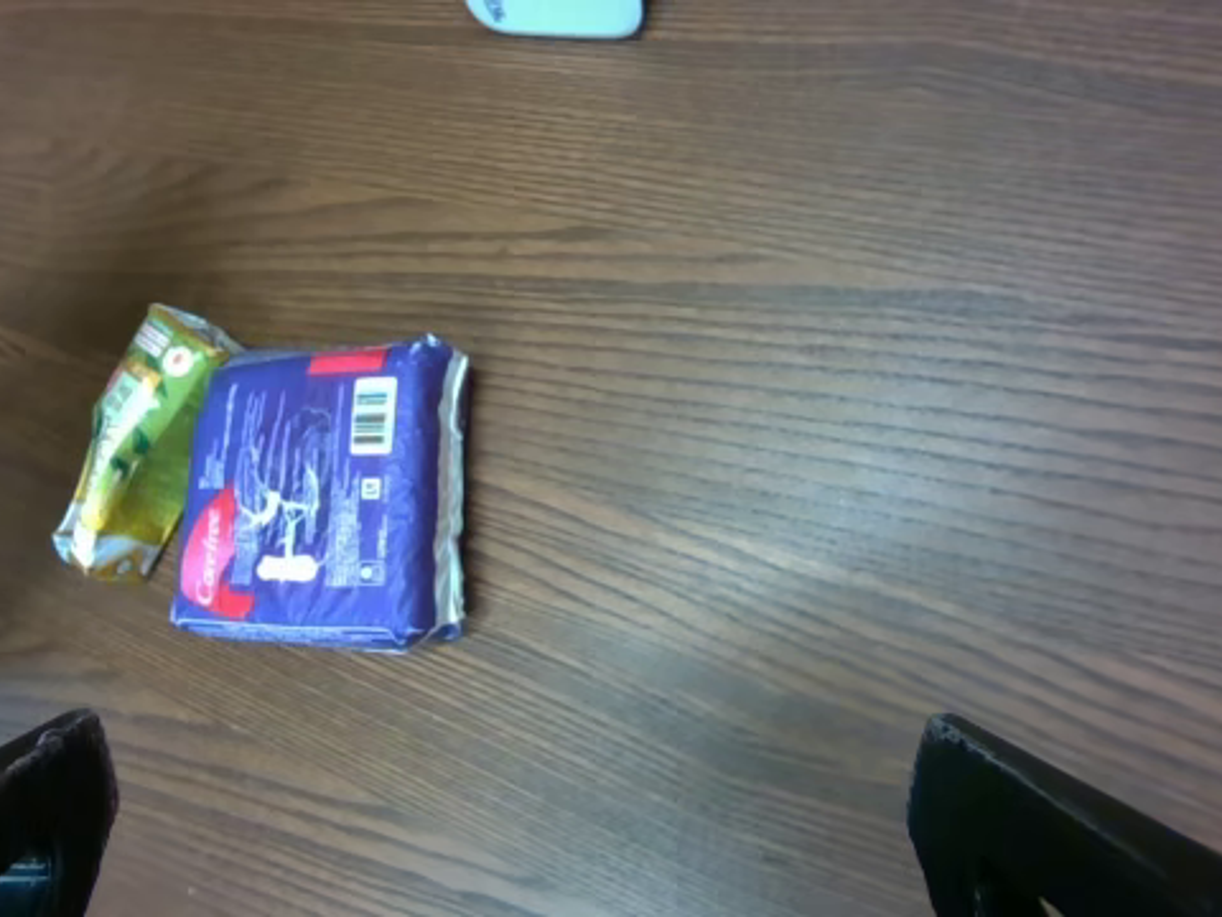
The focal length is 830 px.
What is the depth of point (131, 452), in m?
0.400
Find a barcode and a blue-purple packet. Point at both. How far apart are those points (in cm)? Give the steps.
Barcode: pixel (375, 390), depth ~ 34.3 cm
Blue-purple packet: pixel (324, 492), depth ~ 34.2 cm
Difference across the image ~ 4.7 cm
Depth difference = 34.3 - 34.2 = 0.1 cm
Distance = sqrt(difference across the image**2 + depth difference**2) = sqrt(4.7**2 + 0.1**2) = 4.7 cm
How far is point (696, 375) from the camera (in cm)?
35.6
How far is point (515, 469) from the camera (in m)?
0.379
